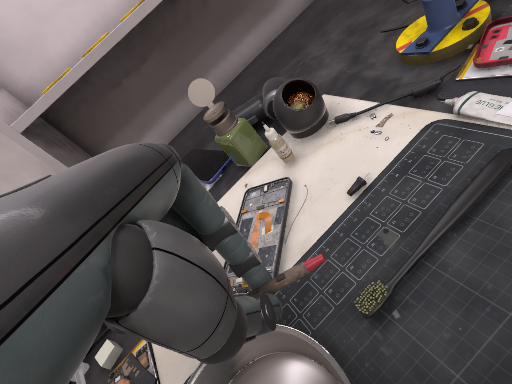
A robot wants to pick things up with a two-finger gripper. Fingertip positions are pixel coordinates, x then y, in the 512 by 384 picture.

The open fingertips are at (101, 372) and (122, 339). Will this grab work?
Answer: Yes

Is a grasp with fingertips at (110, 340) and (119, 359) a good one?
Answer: Yes

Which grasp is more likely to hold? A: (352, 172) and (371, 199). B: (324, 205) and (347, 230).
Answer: A

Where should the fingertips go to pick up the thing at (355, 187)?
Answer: [[345, 176], [372, 199]]

